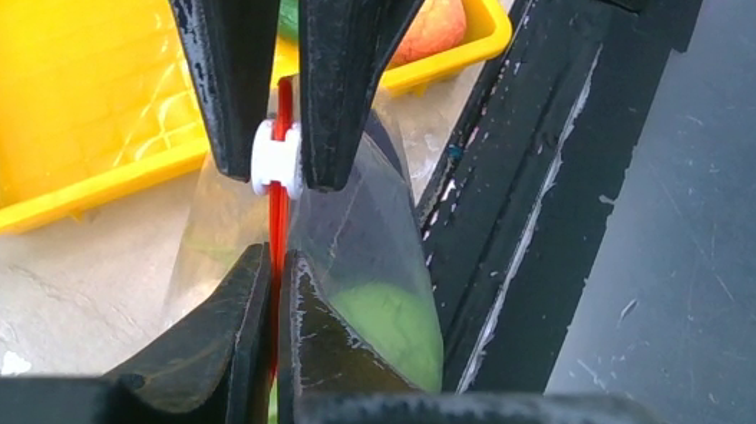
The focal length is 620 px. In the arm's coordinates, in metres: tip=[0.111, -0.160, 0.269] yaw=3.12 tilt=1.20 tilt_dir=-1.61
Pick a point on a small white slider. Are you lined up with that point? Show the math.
Small white slider: at (276, 156)
Spot straight below the gripper: (280, 259)
Gap right in the picture ≈ -0.001 m
Gap up in the picture ≈ 0.015 m
Picture right, in the arm's axes = (cos(yaw), sin(yaw)) = (cos(3.12), sin(3.12)) = (-1.000, 0.022)
Picture up, in the arm's axes = (-sin(yaw), cos(yaw)) = (-0.022, -1.000)
Move = gap right × picture right + gap up × picture up = -0.001 × (-1.000, 0.022) + 0.015 × (-0.022, -1.000) = (0.001, -0.015) m
Target = tip + move = (0.111, -0.160) + (0.001, -0.015) = (0.112, -0.175) m
Length of the move = √(0.001² + (-0.015)²) = 0.015 m
Lined up (within 0.02 m)? 0.015 < 0.02, so yes
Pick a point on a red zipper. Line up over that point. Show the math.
Red zipper: at (284, 116)
Spot straight below the gripper: (280, 259)
Gap right in the picture ≈ 0.001 m
Gap up in the picture ≈ 0.023 m
Picture right, in the arm's axes = (cos(yaw), sin(yaw)) = (cos(3.12), sin(3.12)) = (-1.000, 0.022)
Picture up, in the arm's axes = (-sin(yaw), cos(yaw)) = (-0.022, -1.000)
Move = gap right × picture right + gap up × picture up = 0.001 × (-1.000, 0.022) + 0.023 × (-0.022, -1.000) = (-0.002, -0.023) m
Target = tip + move = (0.111, -0.160) + (-0.002, -0.023) = (0.109, -0.183) m
Length of the move = √((-0.002)² + (-0.023)²) = 0.023 m
Lined up before the move (within 0.02 m)? 0.023 ≥ 0.02, so no
